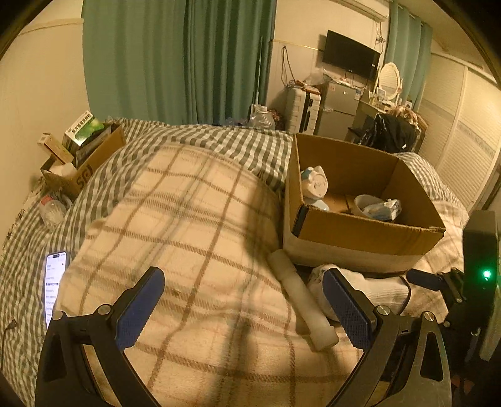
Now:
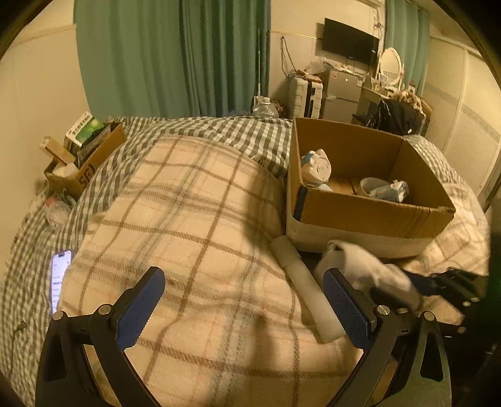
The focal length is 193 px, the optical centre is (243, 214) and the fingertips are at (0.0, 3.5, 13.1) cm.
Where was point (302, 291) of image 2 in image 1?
[297, 302]
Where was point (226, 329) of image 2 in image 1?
[228, 337]
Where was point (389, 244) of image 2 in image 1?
[381, 260]
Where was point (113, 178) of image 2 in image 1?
[113, 182]
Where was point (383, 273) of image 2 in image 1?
[374, 287]
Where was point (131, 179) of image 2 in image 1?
[133, 186]
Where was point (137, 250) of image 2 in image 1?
[140, 259]
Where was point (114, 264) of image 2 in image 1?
[116, 272]
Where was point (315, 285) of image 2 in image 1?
[309, 297]
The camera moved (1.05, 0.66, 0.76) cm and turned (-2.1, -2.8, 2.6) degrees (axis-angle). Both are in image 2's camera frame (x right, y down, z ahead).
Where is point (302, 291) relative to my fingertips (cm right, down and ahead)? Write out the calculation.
Match in image 1: (297, 302)
Lens distortion: too large to triangulate
Depth by eye ≈ 16.1 cm
Right of the camera ≈ 5.4 cm
Down from the camera ≈ 7.1 cm
Offset = (right, down, depth) − fingertips = (5.4, 7.1, 16.1) − (0.0, 3.5, 13.1) = (5.4, 3.6, 3.0) cm
Between the fingers? no
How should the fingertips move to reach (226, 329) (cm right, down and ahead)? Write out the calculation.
Match in image 1: (228, 337)
Lens distortion: large, but it mostly cancels out here
Without the rotation = (228, 337) rotated by (2.1, 2.8, -2.6) degrees = (243, 327)
Disparity in x = 243 − 226 = 17 px
Pixels from centre = 243 − 243 = 0 px
Depth = (focal length × move right − pixels from centre × move ahead) / disparity = (193 × 1.05 − 0 × 0.76) / 17 = (202.65 − 0) / 17 = 202.65 / 17 = 11.9 cm
Right of the camera ≈ -1.1 cm
Down from the camera ≈ 8.1 cm
Offset = (right, down, depth) − fingertips = (-1.1, 8.1, 11.9) − (0.0, 3.5, 13.1) = (-1.1, 4.6, -1.2) cm
Between the fingers? no
